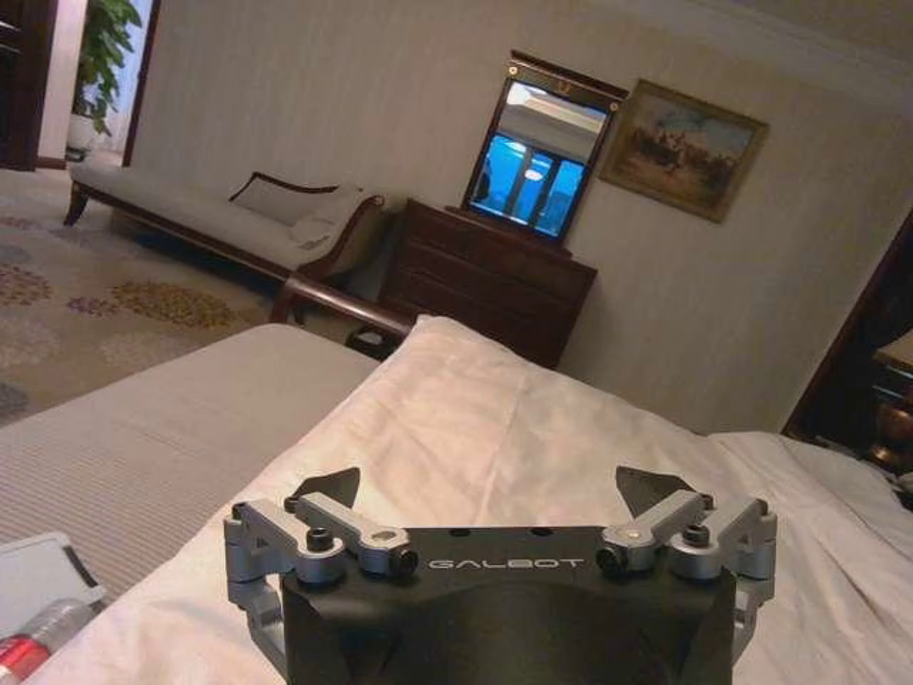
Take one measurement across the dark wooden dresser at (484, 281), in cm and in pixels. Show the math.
True size ≈ 110.4 cm
Edges: (397, 249), (576, 316)
Apparent size = √((576 - 397)² + (316 - 249)²) = 191 px
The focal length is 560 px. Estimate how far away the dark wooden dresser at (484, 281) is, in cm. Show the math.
Distance = focal length · true size / apparent size = 560 · 110.4 / 191 = 323.7 cm
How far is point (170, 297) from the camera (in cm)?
286.8
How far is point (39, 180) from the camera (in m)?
3.981
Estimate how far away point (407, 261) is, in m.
3.291
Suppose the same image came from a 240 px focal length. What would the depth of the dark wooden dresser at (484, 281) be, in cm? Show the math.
Distance = focal length · true size / apparent size = 240 · 110.4 / 191 = 138.7 cm
